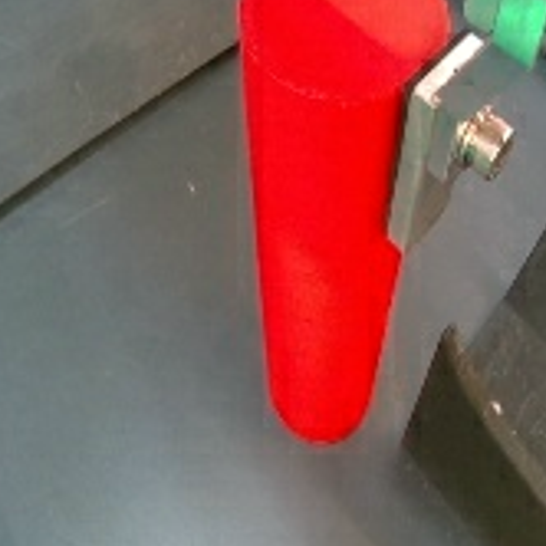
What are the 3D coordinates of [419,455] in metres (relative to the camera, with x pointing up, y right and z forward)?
(-0.058, 0.063, 0.218)

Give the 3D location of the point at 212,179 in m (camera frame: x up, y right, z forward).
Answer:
(0.040, -0.034, 0.295)

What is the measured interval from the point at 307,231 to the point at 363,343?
0.05m

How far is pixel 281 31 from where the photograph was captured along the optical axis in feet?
0.39

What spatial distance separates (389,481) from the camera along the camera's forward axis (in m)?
0.22

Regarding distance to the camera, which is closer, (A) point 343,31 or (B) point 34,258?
(A) point 343,31

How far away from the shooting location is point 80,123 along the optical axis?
0.976ft

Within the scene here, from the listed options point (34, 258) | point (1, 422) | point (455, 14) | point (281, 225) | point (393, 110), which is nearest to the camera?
point (393, 110)

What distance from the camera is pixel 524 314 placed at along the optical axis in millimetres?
242

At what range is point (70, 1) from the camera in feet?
0.94

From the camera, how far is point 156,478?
8.88 inches

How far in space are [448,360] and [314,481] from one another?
0.08 metres

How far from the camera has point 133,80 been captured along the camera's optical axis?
0.31m

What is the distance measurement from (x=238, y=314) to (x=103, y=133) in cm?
12.6

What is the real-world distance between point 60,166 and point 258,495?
0.592ft

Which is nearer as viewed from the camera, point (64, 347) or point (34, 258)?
point (64, 347)

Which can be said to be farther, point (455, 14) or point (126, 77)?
point (455, 14)

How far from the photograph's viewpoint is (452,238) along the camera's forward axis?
0.895ft

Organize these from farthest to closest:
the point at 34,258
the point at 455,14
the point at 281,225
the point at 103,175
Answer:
1. the point at 455,14
2. the point at 103,175
3. the point at 34,258
4. the point at 281,225

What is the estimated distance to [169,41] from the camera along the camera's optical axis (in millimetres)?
316

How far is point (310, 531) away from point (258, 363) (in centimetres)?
6.2

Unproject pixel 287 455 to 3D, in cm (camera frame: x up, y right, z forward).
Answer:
(-6.0, 0.7, 22.7)

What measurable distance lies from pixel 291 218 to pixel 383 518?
0.409ft
